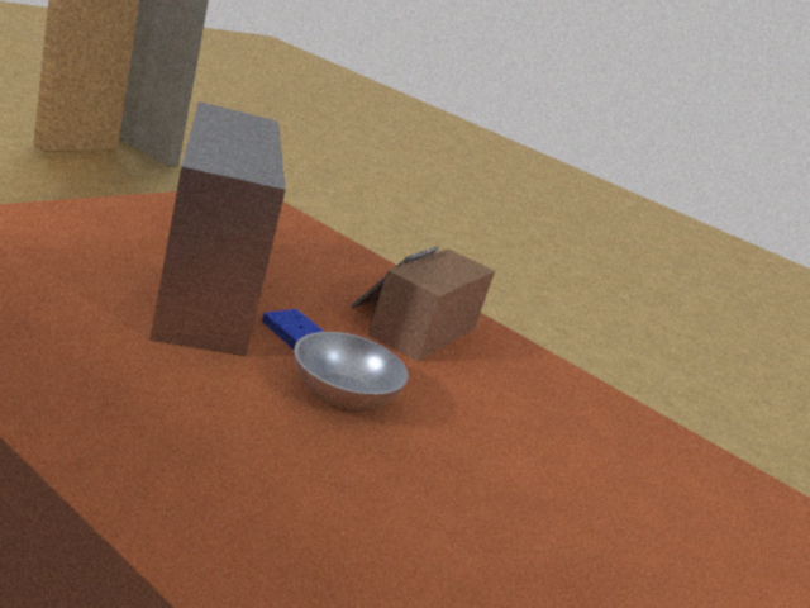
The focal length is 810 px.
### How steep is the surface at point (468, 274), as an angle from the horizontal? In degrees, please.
1°

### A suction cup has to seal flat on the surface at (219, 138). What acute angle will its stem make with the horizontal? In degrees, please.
90°

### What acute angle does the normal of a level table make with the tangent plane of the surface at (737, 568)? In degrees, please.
90°

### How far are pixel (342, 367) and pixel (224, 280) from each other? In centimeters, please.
13.3 centimetres

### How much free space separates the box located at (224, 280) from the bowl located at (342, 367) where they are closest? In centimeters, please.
4.2 centimetres

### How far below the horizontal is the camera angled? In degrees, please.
23°

